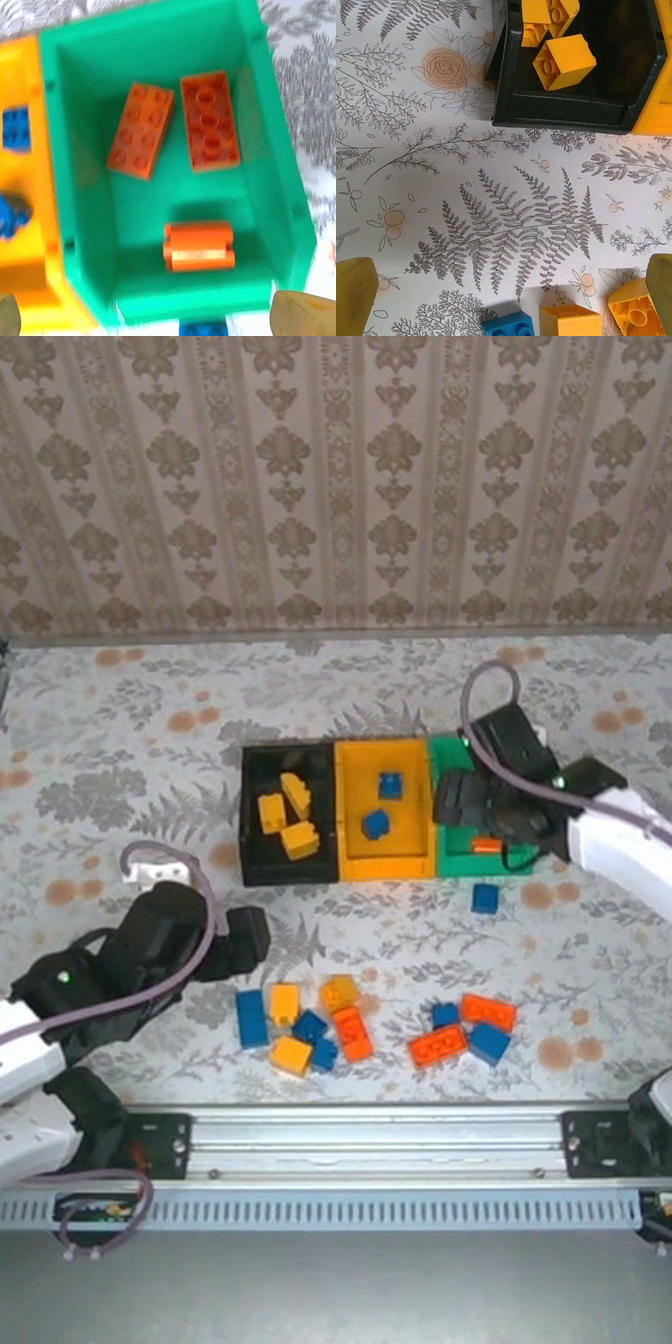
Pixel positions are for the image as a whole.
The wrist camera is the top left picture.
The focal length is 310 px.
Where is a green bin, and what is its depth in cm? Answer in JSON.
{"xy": [84, 158], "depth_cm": 18.7}
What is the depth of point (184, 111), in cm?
21.0
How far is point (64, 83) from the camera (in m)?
0.178
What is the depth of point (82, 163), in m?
0.184
